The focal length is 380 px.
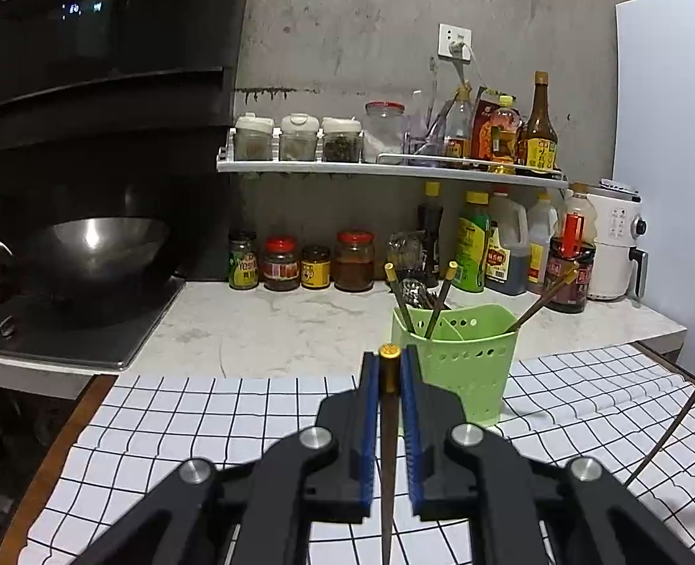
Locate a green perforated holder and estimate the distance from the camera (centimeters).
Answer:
(458, 365), 39.2 centimeters

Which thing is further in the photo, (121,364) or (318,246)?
(318,246)

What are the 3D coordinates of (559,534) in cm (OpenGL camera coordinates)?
(4.0, -5.1, -5.5)

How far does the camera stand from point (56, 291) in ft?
1.945

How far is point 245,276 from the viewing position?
0.852 meters

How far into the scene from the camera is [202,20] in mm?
648

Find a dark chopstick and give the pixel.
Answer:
[388,474]

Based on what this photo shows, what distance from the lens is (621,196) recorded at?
2.445 ft

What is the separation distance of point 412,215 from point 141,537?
2.973 feet

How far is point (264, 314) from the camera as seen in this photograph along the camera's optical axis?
743 mm

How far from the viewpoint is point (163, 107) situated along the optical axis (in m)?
0.719

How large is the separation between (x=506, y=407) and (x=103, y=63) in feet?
3.430

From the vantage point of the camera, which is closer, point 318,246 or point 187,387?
point 187,387

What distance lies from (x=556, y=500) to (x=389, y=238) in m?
0.879

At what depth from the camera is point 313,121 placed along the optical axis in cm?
73.0

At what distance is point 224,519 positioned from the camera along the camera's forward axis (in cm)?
6.4

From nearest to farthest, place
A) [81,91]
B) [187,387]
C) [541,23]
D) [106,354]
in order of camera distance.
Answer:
1. [187,387]
2. [106,354]
3. [81,91]
4. [541,23]

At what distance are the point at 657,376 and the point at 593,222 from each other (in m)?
0.388

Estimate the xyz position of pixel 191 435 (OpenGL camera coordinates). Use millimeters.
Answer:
(-182, -175, -391)
